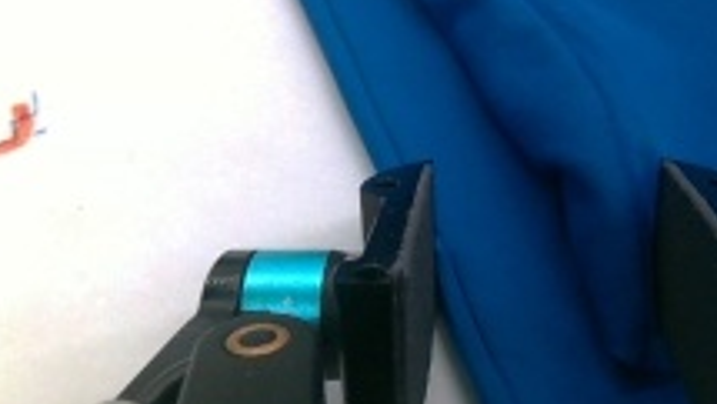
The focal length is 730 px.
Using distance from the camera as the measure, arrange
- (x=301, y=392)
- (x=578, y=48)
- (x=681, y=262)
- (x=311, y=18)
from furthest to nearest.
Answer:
(x=311, y=18) > (x=578, y=48) > (x=681, y=262) > (x=301, y=392)

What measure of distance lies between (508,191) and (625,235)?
1.8 cm

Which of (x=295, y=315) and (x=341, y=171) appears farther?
(x=341, y=171)

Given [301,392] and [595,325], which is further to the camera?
[595,325]

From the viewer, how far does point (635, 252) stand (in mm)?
96

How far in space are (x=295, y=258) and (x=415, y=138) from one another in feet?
0.12

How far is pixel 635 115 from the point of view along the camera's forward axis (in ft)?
0.34

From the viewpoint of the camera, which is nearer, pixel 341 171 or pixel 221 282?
pixel 221 282

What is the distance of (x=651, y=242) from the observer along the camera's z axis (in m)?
0.10

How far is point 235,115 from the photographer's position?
134 millimetres

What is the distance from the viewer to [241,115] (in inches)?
5.27

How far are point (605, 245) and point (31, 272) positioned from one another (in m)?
0.09

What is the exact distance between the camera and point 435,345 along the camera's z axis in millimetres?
96

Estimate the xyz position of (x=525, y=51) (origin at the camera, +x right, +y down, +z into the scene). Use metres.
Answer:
(0.026, -0.024, 0.111)

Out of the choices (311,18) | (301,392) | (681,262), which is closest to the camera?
(301,392)

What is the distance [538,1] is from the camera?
0.12 metres

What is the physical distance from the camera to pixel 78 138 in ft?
0.44

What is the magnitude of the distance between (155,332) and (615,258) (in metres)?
0.07

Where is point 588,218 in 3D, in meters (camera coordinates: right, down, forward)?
(0.033, 0.002, 0.099)

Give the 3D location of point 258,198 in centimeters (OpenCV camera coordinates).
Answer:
(-1.6, -0.1, 12.5)

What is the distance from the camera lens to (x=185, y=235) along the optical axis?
0.12 m

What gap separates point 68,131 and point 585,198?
0.09m
